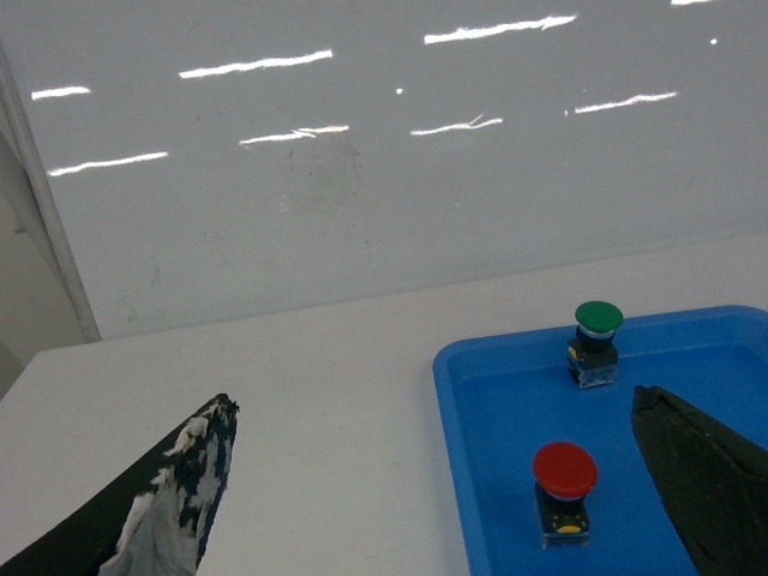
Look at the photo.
To keep the red button seen at <564, 467> in the shot while discarding one half, right or left, which half goes?
Answer: Left.
From the camera's point of view, which way should the gripper move to get away from the red button seen at <564, 467>, left or right?
Answer: Left.
With image rows numbered from the top starting at zero, is the row number of the green button seen at <598, 317> larger than that of the red button seen at <564, 467>?
Answer: No.
